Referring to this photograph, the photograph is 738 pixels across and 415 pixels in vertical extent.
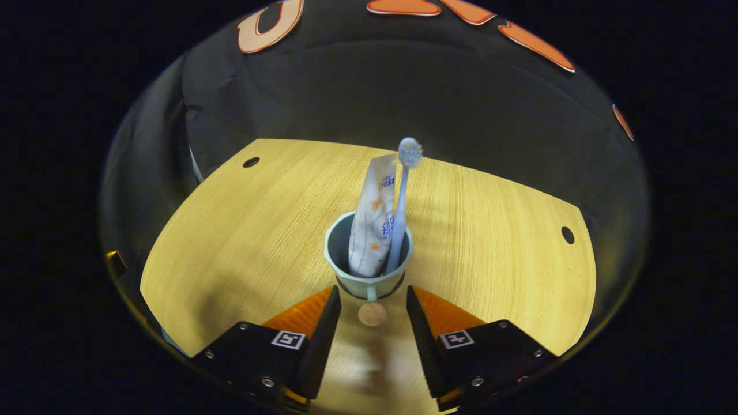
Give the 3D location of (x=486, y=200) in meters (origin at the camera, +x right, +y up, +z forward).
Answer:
(0.219, 0.024, 0.298)

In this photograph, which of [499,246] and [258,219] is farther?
[258,219]

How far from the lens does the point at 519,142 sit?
0.244 m

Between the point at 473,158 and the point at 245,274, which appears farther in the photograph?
the point at 473,158

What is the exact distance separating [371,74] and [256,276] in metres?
0.425

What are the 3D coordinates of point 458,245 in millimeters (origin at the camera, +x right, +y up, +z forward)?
(130, -56, 246)

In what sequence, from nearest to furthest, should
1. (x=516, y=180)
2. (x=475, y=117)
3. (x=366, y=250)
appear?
(x=366, y=250), (x=475, y=117), (x=516, y=180)

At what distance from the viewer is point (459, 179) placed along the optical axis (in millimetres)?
336

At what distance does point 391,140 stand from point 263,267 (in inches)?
14.29

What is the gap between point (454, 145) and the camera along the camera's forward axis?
1.057 ft

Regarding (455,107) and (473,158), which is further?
(473,158)

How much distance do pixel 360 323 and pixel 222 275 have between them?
0.239m

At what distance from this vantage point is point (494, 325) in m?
0.065

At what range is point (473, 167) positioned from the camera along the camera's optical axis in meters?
0.347

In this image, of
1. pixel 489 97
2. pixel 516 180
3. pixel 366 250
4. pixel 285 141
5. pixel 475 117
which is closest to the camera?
pixel 366 250

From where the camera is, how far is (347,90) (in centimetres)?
28.7

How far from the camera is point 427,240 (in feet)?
0.836

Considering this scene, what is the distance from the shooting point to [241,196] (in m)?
0.329

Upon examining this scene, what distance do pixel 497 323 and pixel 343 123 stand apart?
44.0 cm

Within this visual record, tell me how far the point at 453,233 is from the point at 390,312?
15.8 cm

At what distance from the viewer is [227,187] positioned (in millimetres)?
355

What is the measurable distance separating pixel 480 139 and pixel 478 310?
1.092 ft

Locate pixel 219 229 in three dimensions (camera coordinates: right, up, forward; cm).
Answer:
(-29.9, -4.0, 27.5)
